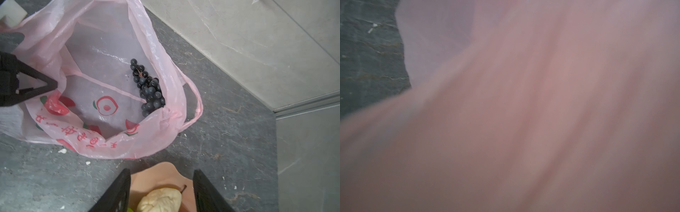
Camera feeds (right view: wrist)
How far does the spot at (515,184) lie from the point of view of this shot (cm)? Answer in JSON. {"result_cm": 7.6}
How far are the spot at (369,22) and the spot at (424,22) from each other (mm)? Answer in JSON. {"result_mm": 38}
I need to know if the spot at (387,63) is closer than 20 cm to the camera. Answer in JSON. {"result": true}
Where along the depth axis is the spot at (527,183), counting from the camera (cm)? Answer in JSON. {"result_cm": 12.9}
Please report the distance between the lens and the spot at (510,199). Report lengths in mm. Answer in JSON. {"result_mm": 65}
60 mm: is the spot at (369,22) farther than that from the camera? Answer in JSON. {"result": true}
